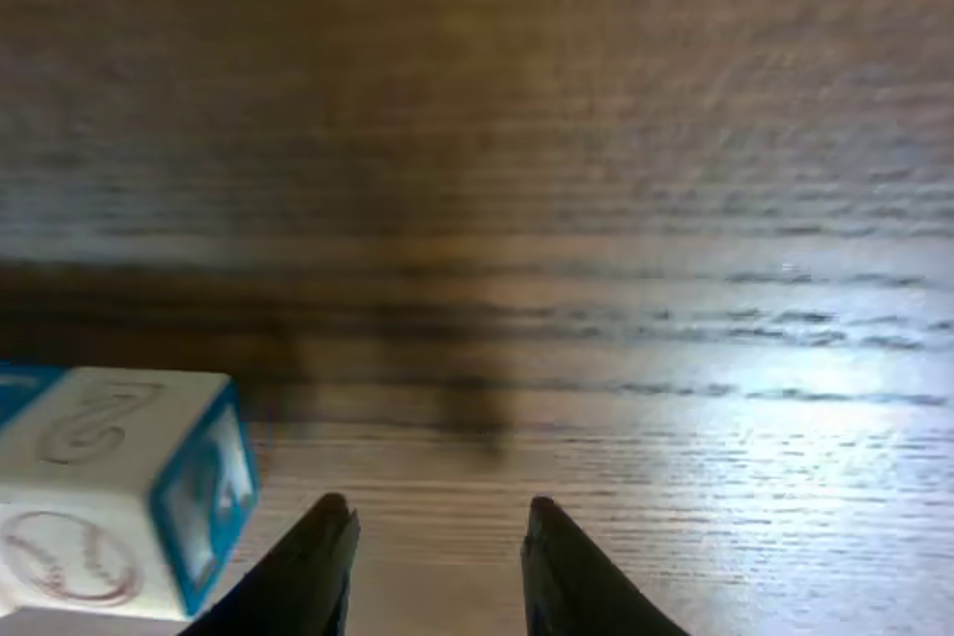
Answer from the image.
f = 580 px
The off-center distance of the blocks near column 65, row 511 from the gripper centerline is 5.1 centimeters to the left.
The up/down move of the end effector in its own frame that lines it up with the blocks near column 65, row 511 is 1.3 centimeters up.
